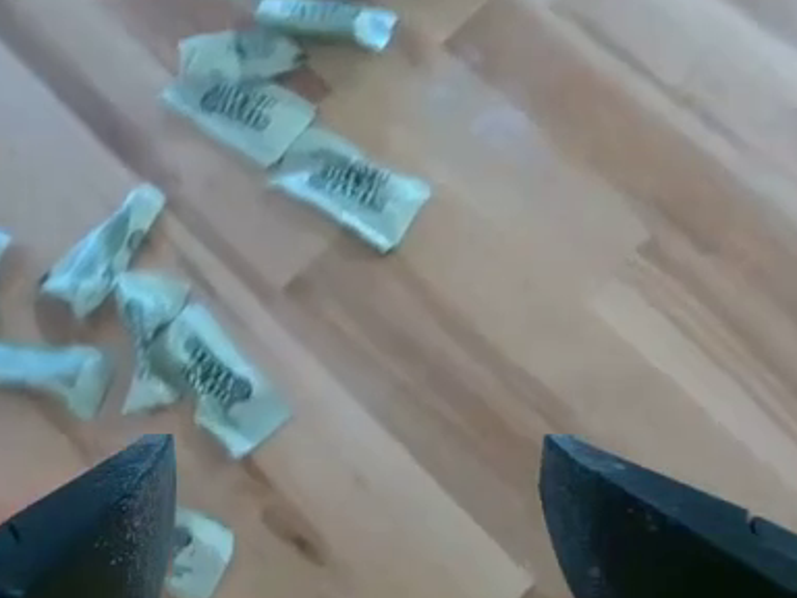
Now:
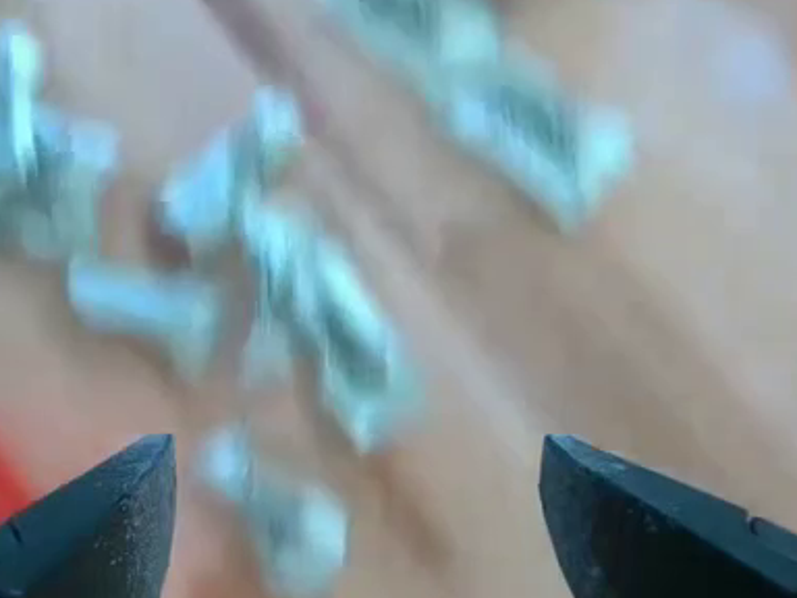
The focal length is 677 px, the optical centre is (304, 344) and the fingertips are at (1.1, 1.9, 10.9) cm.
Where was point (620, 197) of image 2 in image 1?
[416, 232]
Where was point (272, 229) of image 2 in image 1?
[143, 287]
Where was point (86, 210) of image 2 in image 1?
out of view
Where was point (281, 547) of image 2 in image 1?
[178, 550]
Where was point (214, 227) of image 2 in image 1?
[94, 293]
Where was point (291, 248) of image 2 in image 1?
[160, 300]
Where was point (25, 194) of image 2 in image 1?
out of view
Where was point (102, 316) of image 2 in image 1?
[0, 379]
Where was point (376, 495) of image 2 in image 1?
[254, 498]
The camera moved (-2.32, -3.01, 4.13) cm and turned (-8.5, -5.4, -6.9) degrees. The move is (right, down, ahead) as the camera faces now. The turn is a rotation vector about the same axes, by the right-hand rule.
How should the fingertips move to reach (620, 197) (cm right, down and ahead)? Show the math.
Match in image 1: (416, 232)
Lens distortion: small
Without the rotation = (416, 232) rotated by (8.5, 5.4, 6.9) degrees = (508, 141)
Shift in x = 508 - 620 = -112 px
Pixels from centre = 508 - 304 = 204 px
Depth = (focal length * move right - pixels from centre * move ahead) / shift = (677 * (-2.32) - 204 * 4.13) / (-112) = (-1570.64 - 842.52) / (-112) = -2413.16 / (-112) = 21.5 cm
Right of the camera = (x - centre x) * depth / focal length = (620 - 304) * 21.5 / 677 = 10.0 cm
Down from the camera = (y - centre y) * depth / focal length = (197 - 344) * 21.5 / 677 = -4.7 cm
From the fingertips = (right, down, depth) - fingertips = (10.0, -4.7, 21.5) - (1.1, 1.9, 10.9) = (8.9, -6.6, 10.6) cm
Between the fingers? no
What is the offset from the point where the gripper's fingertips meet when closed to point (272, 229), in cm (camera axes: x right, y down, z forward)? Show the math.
Match in image 1: (143, 287)
Lens distortion: small
Without the rotation = (143, 287) rotated by (8.5, 5.4, 6.9) degrees = (220, 170)
Shift in y = 170 - 229 = -59 px
Pixels from centre = 170 - 344 = -174 px
Depth = (focal length * move down - pixels from centre * move ahead) / shift = (677 * (-3.01) - (-174) * 4.13) / (-59) = (-2037.77 - (-718.62)) / (-59) = -1319.15 / (-59) = 22.4 cm
Right of the camera = (x - centre x) * depth / focal length = (272 - 304) * 22.4 / 677 = -1.1 cm
Down from the camera = (y - centre y) * depth / focal length = (229 - 344) * 22.4 / 677 = -3.8 cm
From the fingertips = (right, down, depth) - fingertips = (-1.1, -3.8, 22.4) - (1.1, 1.9, 10.9) = (-2.2, -5.7, 11.5) cm
Between the fingers? no
